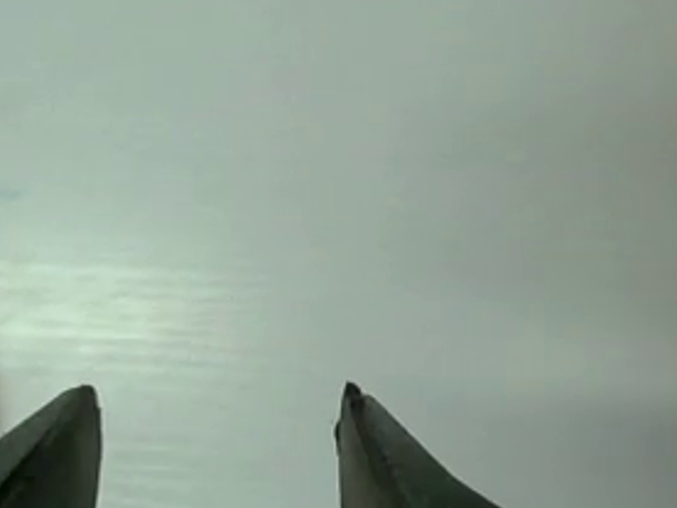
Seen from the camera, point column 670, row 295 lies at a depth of 32 cm.
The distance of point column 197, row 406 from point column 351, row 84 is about 12 cm.
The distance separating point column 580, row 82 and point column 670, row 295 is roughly 7 cm.
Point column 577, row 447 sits 31 cm from the camera.
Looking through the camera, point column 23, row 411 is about 33 cm away.
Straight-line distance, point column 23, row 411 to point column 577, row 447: 19 cm.
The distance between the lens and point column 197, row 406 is 32 cm.
